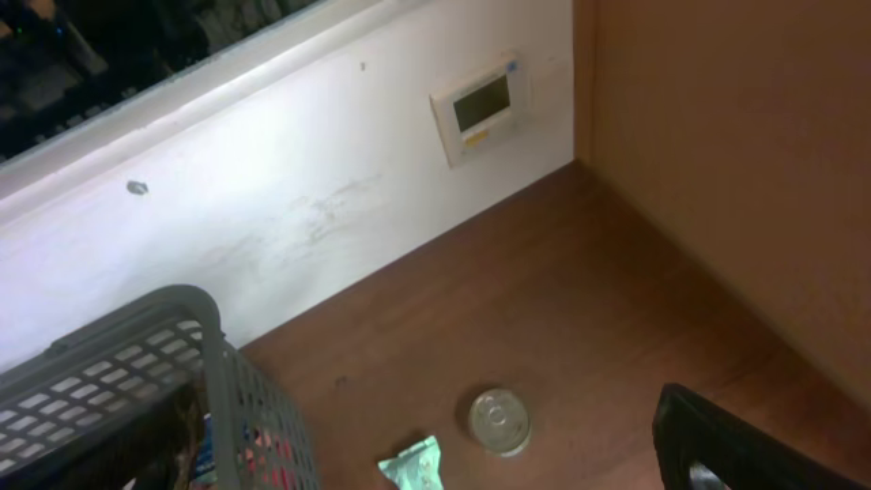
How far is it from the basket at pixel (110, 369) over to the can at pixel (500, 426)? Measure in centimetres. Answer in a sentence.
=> The segment joining the basket at pixel (110, 369) and the can at pixel (500, 426) has a length of 44.2 centimetres.
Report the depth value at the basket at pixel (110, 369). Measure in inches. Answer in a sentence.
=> Relative to the camera, the basket at pixel (110, 369) sits at a depth of 18.6 inches.
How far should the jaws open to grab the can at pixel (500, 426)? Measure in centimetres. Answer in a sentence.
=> The true width of the can at pixel (500, 426) is 7.8 centimetres.
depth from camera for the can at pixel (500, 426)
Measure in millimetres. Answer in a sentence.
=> The can at pixel (500, 426) sits 531 millimetres from the camera.
